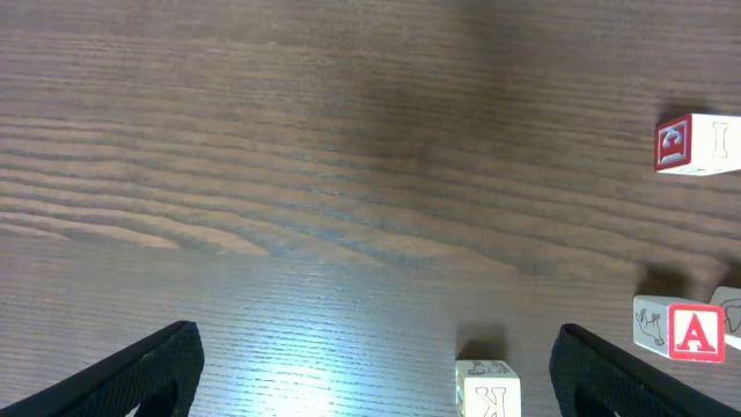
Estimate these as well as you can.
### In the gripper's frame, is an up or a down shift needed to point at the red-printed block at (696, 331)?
down

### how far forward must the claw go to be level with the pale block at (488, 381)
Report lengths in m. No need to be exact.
0.07 meters

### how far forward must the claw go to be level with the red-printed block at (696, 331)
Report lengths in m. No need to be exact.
0.08 meters

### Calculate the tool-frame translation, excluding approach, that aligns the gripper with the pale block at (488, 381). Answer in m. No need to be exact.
0.06 meters right, 0.10 meters down

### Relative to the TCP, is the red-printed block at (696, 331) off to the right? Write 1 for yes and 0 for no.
1

